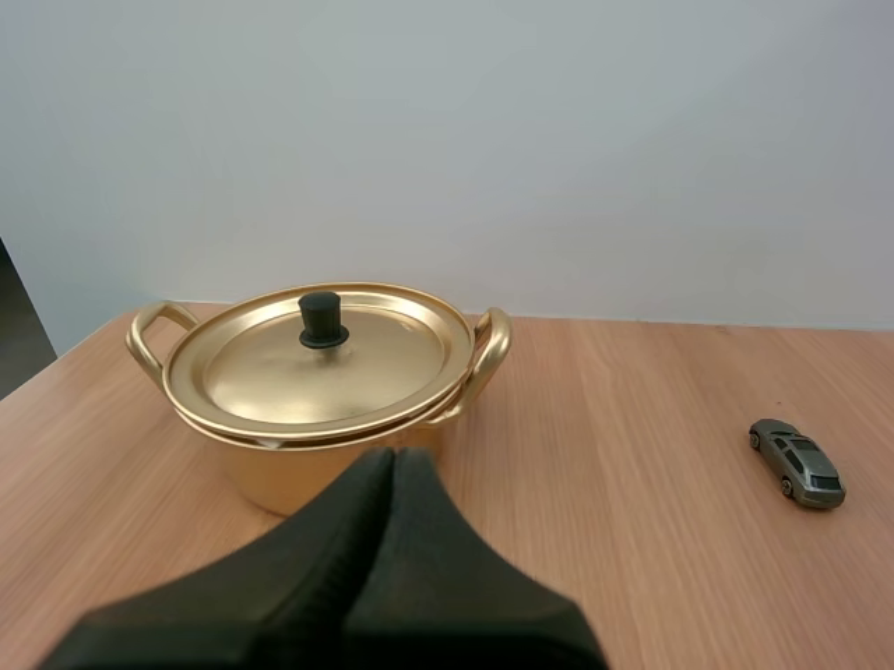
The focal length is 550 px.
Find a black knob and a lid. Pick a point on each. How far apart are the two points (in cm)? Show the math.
Black knob: pixel (324, 331), depth ≈ 29.4 cm
Lid: pixel (327, 362), depth ≈ 28.5 cm
Offset in the image plane ≈ 1.7 cm
Depth offset = 29.4 − 28.5 = 0.9 cm
Straight-line distance = √(offset in the image plane² + depth offset²) = √(1.7² + 0.9²) = 1.9 cm
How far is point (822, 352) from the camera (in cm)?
44.8
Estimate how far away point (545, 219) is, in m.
0.46
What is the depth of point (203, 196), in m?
0.47
